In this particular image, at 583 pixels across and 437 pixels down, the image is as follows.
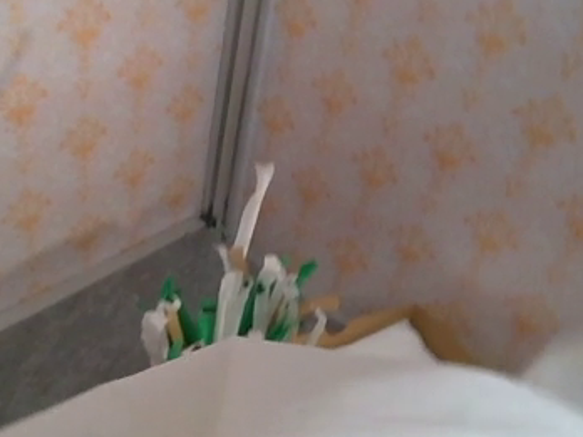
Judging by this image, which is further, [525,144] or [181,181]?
[181,181]

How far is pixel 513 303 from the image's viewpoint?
0.693 m

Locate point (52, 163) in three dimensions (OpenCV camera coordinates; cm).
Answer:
(-24.3, -5.6, 65.3)

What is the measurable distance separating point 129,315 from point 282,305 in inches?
11.97

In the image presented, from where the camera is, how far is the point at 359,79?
0.708m

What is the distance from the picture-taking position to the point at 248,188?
0.871m

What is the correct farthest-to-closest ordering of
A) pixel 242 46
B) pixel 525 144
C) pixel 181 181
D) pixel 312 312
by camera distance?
pixel 181 181, pixel 242 46, pixel 525 144, pixel 312 312

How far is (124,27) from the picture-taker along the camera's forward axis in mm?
641

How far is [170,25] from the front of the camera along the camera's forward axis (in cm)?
68.7

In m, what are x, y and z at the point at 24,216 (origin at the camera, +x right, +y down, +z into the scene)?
(-0.275, -0.002, 0.657)

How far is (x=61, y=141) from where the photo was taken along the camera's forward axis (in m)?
0.648

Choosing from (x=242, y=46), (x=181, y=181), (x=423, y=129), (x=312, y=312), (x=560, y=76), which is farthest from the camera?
(x=181, y=181)

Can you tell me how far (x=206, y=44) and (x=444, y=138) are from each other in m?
0.284

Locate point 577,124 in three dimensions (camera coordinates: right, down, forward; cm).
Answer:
(24.4, -8.0, 59.1)

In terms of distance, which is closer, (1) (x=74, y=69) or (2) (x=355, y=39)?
(1) (x=74, y=69)

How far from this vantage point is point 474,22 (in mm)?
612

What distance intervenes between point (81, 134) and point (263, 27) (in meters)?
0.239

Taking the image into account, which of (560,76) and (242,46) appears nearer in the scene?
(560,76)

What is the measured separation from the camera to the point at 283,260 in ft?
2.887

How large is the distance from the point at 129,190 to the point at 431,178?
34.2 cm

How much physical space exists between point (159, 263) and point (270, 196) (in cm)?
17.1

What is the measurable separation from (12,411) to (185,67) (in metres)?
0.406

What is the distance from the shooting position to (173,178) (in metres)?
0.823
